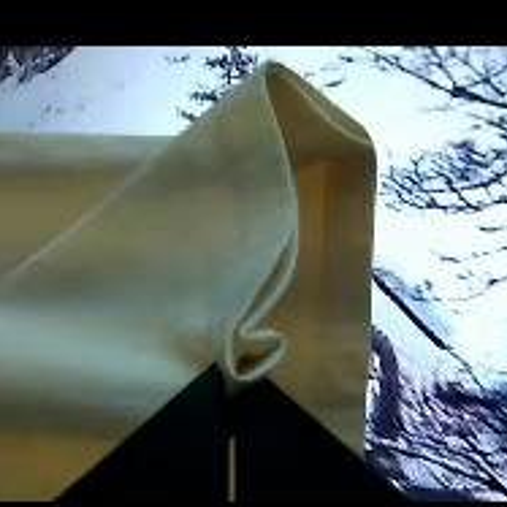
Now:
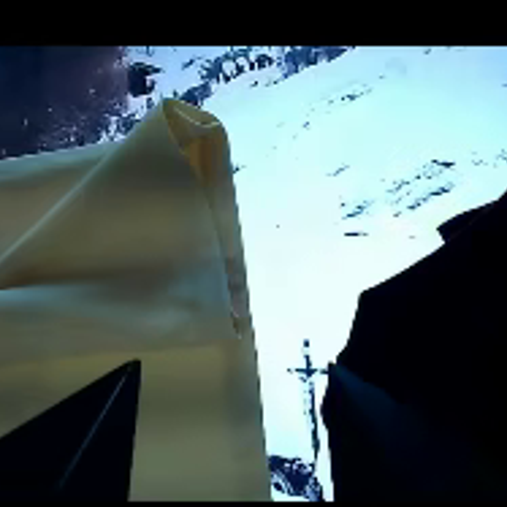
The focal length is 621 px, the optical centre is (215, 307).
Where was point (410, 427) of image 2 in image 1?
on the gripper
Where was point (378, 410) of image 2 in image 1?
on the gripper
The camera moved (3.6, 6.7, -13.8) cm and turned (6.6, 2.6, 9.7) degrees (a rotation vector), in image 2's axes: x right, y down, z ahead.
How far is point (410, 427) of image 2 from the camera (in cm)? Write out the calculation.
In image 1: it moves with the camera, so can't triangulate
Depth by eye ≈ 12.4 cm
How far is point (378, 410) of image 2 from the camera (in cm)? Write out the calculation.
In image 1: it moves with the camera, so can't triangulate
Depth by eye ≈ 13.2 cm
